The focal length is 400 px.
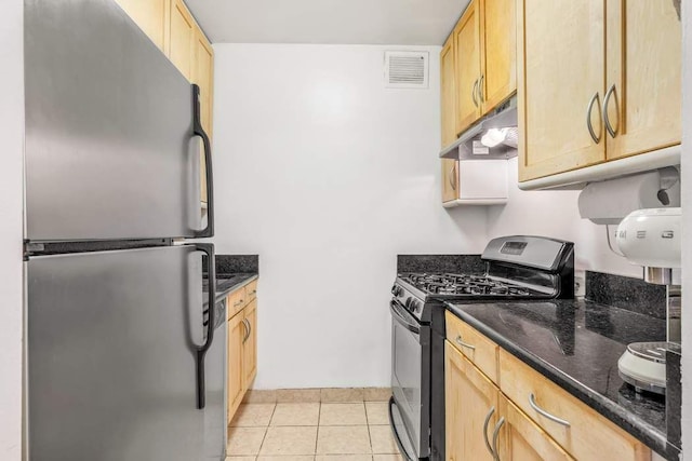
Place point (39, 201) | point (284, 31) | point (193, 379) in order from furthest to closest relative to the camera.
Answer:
point (284, 31) > point (193, 379) > point (39, 201)

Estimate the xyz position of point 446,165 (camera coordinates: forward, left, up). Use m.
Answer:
(2.76, -0.70, 0.45)

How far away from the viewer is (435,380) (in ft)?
5.86

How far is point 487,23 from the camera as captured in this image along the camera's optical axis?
206cm

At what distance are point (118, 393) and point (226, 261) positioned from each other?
211 centimetres

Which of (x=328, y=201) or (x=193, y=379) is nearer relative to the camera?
(x=193, y=379)

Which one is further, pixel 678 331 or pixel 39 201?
pixel 678 331

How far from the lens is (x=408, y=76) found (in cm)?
286

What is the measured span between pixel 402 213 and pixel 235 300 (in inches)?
52.9

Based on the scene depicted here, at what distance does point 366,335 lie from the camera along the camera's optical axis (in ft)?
9.39

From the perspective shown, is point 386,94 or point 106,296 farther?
point 386,94

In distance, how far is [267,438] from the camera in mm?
2326

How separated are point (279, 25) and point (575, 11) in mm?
1917

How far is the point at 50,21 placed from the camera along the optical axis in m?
0.58

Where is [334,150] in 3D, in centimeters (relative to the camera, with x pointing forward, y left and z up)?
(287, 8, 58)

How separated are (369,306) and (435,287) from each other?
0.92 metres

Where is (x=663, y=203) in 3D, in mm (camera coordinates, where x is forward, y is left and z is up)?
(1141, -914, 78)

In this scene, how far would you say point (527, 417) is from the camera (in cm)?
102

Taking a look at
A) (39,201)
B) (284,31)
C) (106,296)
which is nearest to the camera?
(39,201)

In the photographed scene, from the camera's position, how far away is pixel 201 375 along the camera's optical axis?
1.21 metres

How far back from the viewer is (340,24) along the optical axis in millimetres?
2574

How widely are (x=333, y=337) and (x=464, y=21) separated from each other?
7.34ft

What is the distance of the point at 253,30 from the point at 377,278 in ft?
6.25
